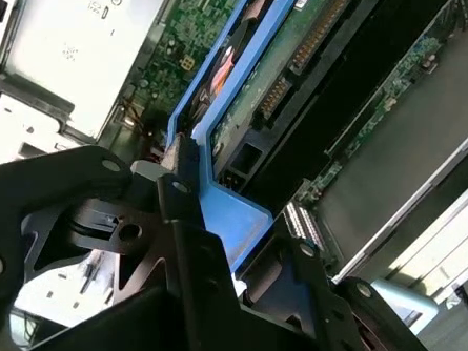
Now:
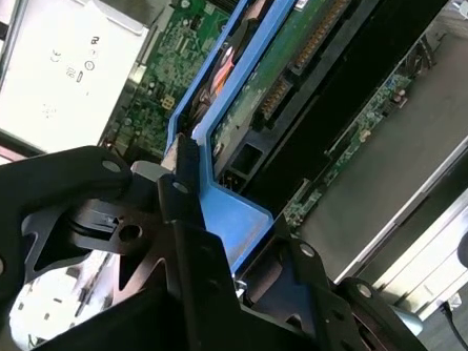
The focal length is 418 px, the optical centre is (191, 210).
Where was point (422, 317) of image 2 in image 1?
[437, 301]
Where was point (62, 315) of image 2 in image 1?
[67, 292]
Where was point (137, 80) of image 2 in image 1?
[155, 39]
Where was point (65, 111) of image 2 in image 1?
[87, 52]
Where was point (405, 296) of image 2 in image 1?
[420, 279]
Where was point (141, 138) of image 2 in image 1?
[157, 101]
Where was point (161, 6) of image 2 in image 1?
out of view
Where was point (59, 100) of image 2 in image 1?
[81, 39]
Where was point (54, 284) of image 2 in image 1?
hidden
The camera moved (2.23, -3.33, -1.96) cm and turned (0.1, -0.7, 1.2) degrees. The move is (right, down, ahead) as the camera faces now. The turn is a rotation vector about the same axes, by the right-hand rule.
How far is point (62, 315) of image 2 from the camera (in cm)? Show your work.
Same point in image 1: (67, 292)
Lens distortion: small
Without the rotation = (67, 292) rotated by (-0.1, 0.7, -1.2) degrees = (74, 295)
Shift in y = 295 - 315 = -20 px
Pixels from centre = 295 - 210 = 85 px
Depth = (focal length * move down - pixels from centre * move ahead) / shift = (418 * (-3.33) - 85 * (-1.96)) / (-20) = (-1391.94 - (-166.6)) / (-20) = -1225.34 / (-20) = 61.3 cm
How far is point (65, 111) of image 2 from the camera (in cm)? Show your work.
Same point in image 1: (87, 52)
Lens distortion: small
Without the rotation = (87, 52) rotated by (-0.1, 0.7, -1.2) degrees = (89, 55)
Shift in y = 55 - 111 = -56 px
Pixels from centre = 55 - 210 = -155 px
Depth = (focal length * move down - pixels from centre * move ahead) / shift = (418 * (-3.33) - (-155) * (-1.96)) / (-56) = (-1391.94 - 303.8) / (-56) = -1695.74 / (-56) = 30.3 cm
